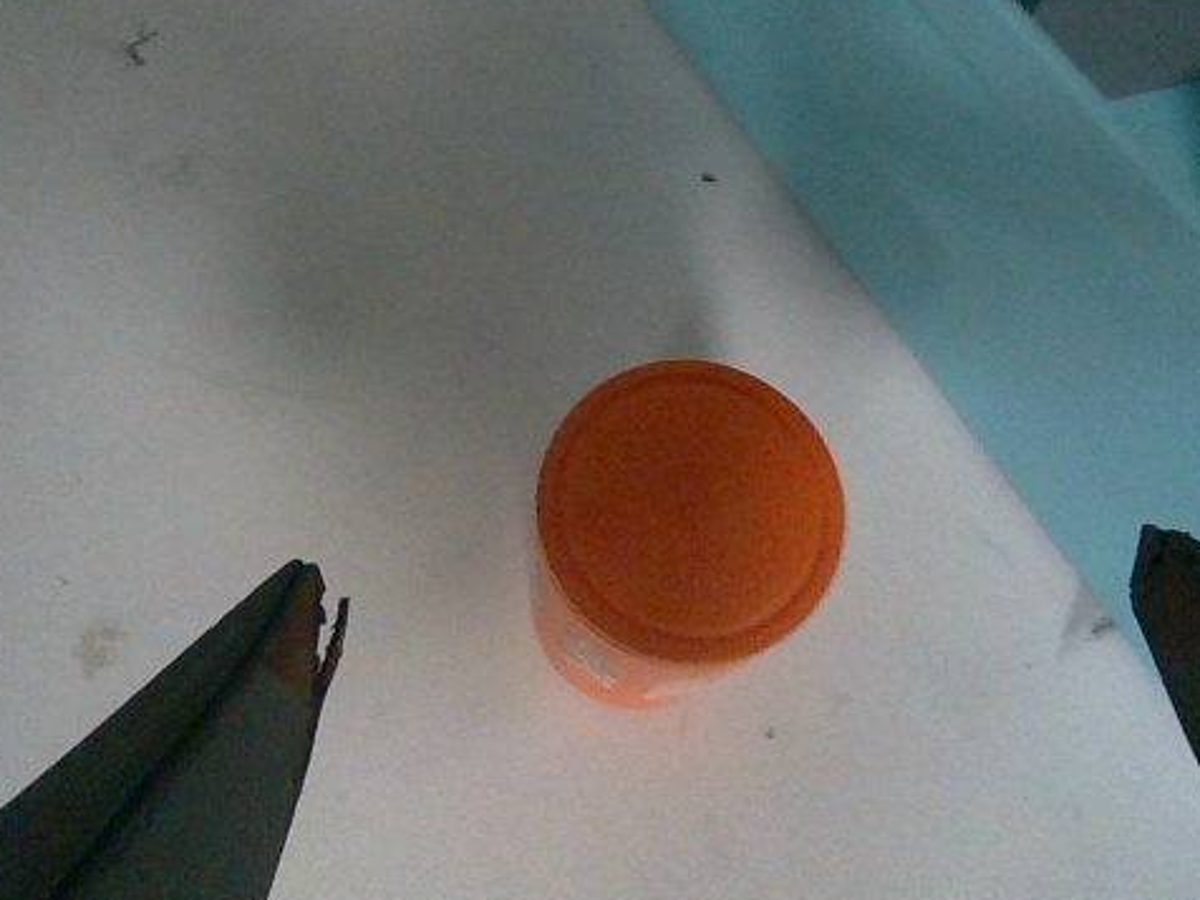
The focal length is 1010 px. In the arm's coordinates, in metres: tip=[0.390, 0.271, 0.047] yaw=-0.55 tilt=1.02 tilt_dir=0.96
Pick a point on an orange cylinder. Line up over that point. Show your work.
Orange cylinder: pixel (689, 502)
Going straight down, the gripper lands at: (628, 654)
Error right in the picture ~ 0.009 m
Error up in the picture ~ 0.022 m
Picture right, in the arm's axes = (cos(yaw), sin(yaw)) = (cos(-0.55), sin(-0.55)) = (0.853, -0.523)
Picture up, in the arm's axes = (-sin(yaw), cos(yaw)) = (0.523, 0.853)
Move = error right * picture right + error up * picture up = 0.009 * (0.853, -0.523) + 0.022 * (0.523, 0.853) = (0.019, 0.014) m
Target = tip + move = (0.390, 0.271) + (0.019, 0.014) = (0.409, 0.285) m
Distance to move = sqrt(0.019**2 + 0.014**2) = 0.024 m
Already lined up (within 0.02 m)? 0.024 >= 0.02, so no
